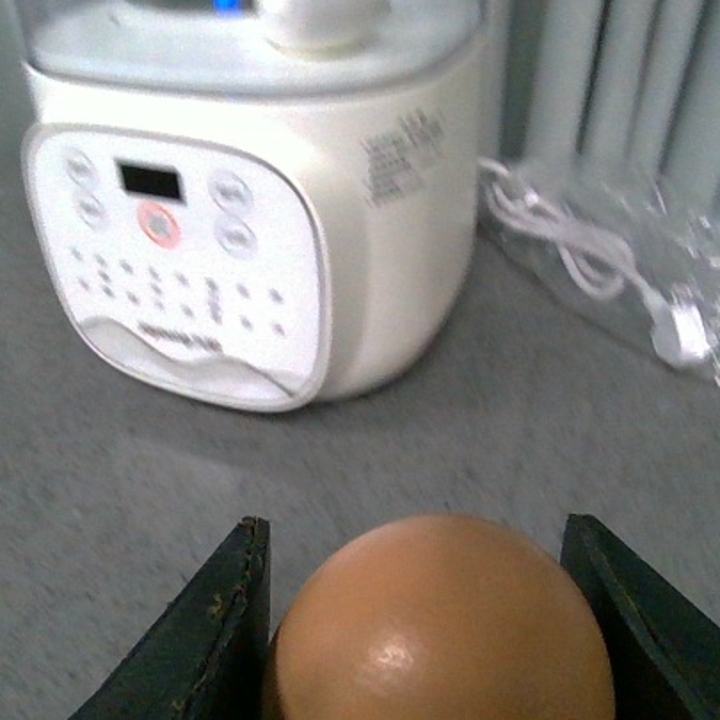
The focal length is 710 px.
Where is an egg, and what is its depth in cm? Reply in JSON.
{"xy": [438, 665], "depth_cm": 6.9}
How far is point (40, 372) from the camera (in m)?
0.411
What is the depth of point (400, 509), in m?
0.324
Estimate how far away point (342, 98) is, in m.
0.260
